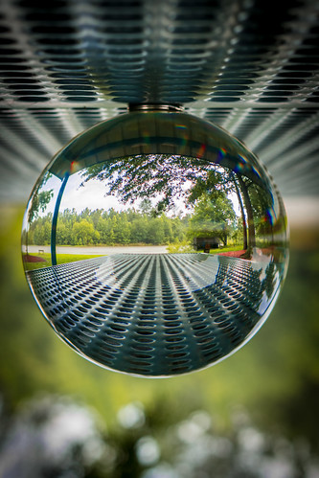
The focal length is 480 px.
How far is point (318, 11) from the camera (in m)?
0.112
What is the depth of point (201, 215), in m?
0.144
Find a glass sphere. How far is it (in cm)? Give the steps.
Location: (154, 244)
Opposite edges: (35, 187), (275, 300)
Span in pixels = sqrt((275 - 35)^2 + (300 - 187)^2) = 265 px
Physical span ≈ 8.0 cm
Depth = focal length * physical span / span in pixels = 480 * 8.0 / 265 = 14.5 cm
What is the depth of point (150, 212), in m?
0.141
